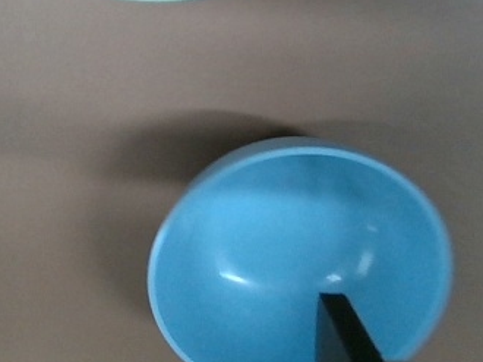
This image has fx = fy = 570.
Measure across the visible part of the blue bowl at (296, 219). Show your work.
True span ≈ 13.5 cm
Edge pixels: (159, 328), (431, 204)
Apparent span = √((431 − 159)² + (328 − 204)²) = 299 px
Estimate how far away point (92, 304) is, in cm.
32.7
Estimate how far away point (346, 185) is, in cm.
29.0
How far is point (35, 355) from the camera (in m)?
0.340
